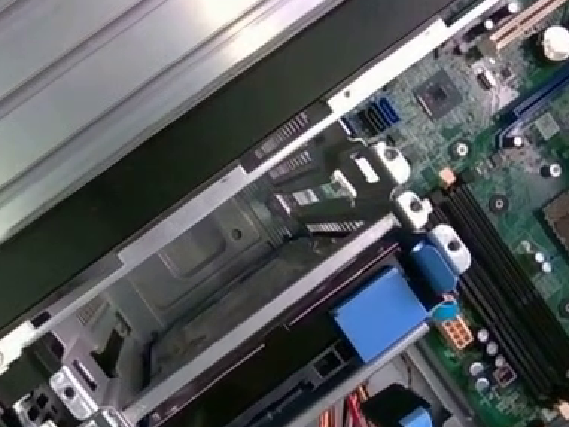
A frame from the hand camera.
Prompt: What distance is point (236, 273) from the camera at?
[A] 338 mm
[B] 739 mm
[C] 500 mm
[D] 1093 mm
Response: A

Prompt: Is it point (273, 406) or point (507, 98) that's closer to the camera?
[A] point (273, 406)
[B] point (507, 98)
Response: A

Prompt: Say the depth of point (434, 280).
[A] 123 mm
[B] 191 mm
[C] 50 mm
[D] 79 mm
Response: B

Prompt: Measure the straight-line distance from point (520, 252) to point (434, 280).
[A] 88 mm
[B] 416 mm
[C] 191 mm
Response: C

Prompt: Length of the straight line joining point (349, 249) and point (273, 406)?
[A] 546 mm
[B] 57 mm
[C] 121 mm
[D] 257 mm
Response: B

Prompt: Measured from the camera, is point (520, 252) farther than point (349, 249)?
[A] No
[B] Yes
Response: B

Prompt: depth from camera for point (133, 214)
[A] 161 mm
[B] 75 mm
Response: A

